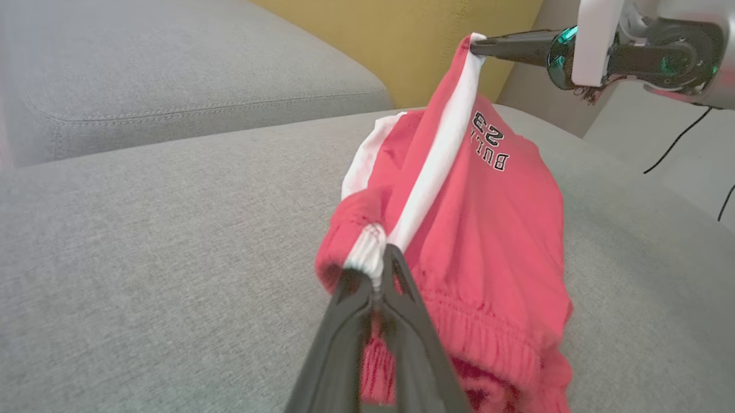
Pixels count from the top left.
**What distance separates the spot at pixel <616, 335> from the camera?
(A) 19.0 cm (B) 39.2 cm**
(A)

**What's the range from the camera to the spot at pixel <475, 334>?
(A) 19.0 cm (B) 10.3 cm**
(B)

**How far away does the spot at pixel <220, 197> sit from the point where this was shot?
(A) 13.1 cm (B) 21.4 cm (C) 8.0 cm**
(B)

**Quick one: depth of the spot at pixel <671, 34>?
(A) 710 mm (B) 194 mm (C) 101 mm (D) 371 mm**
(B)

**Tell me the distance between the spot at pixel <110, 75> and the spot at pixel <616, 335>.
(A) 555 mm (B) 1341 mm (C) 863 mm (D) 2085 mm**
(A)

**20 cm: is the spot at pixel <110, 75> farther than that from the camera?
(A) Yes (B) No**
(A)

